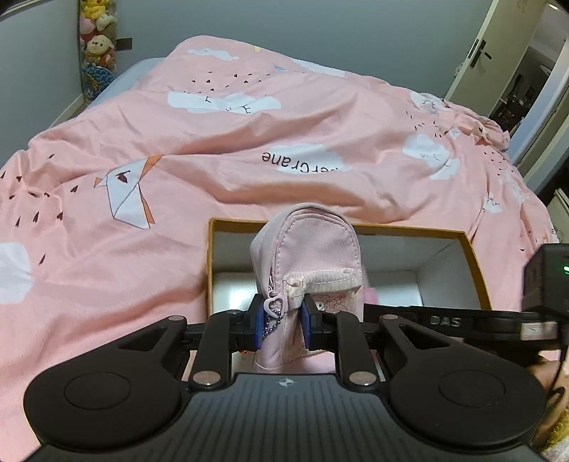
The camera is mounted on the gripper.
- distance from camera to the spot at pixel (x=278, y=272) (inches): 5
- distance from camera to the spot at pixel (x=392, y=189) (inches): 16
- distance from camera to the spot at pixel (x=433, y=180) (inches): 20
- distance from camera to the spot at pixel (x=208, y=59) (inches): 24
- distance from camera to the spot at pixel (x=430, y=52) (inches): 53
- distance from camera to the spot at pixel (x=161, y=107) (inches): 15
